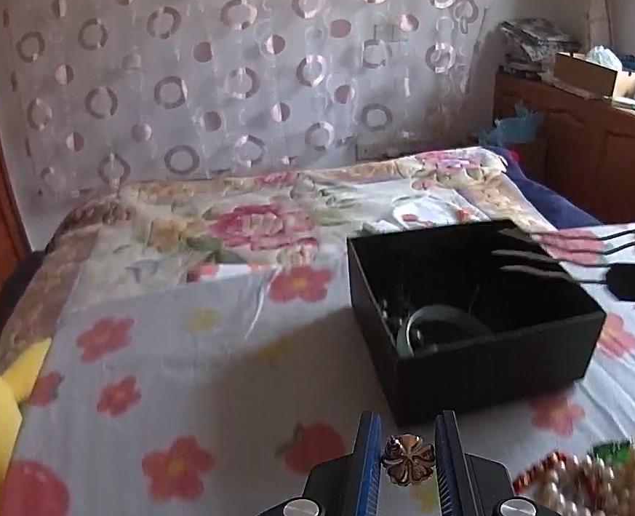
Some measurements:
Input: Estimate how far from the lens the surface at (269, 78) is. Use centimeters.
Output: 189.8
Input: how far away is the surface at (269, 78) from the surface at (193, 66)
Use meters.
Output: 0.350
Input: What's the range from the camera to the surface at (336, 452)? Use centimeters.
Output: 22.2
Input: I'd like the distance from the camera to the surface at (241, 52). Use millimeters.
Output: 1811
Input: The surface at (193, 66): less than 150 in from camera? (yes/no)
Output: Yes
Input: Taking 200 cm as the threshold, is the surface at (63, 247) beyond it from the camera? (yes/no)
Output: No
